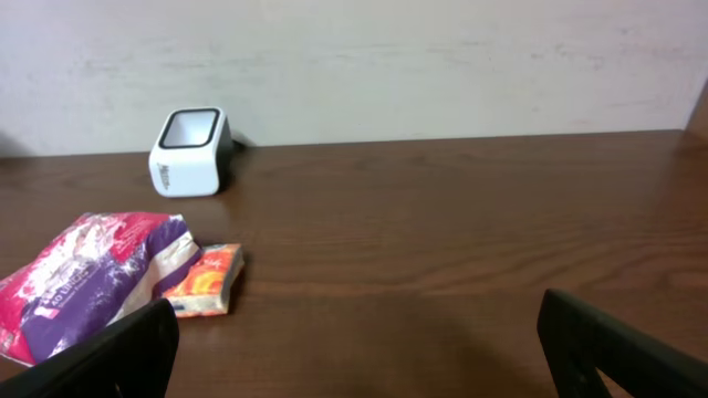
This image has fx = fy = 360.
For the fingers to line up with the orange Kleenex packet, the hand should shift 12.5 cm left.
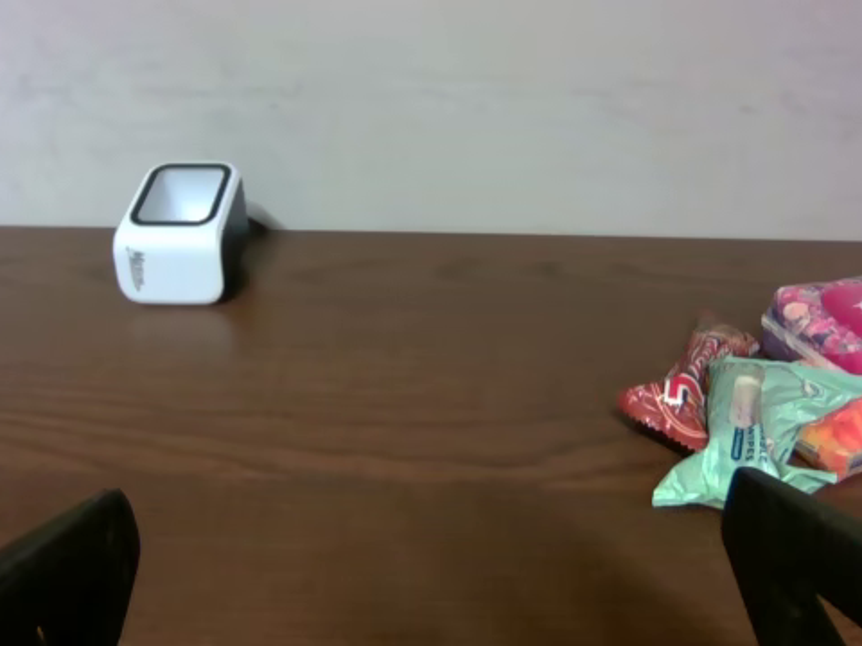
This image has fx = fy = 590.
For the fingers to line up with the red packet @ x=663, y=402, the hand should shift 13.6 cm right.
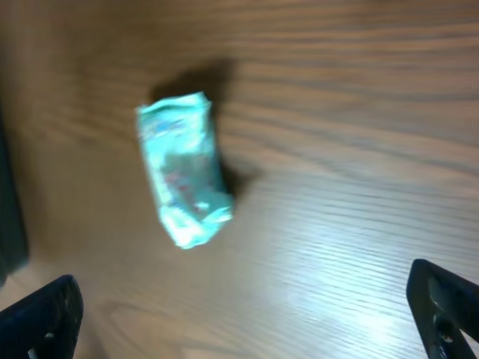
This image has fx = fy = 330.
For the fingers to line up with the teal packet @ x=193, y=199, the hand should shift 3.1 cm left.
